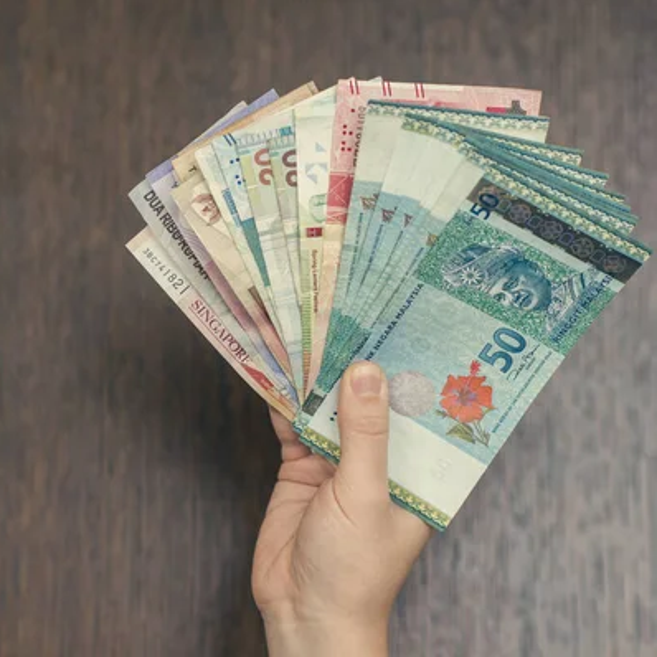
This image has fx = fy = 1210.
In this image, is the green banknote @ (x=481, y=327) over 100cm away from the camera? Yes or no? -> no
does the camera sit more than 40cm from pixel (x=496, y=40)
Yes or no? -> yes
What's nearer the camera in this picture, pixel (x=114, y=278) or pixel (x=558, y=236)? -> pixel (x=558, y=236)
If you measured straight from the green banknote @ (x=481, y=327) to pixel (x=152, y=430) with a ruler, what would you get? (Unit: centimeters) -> 16.2
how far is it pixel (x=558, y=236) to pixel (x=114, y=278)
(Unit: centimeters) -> 20.2
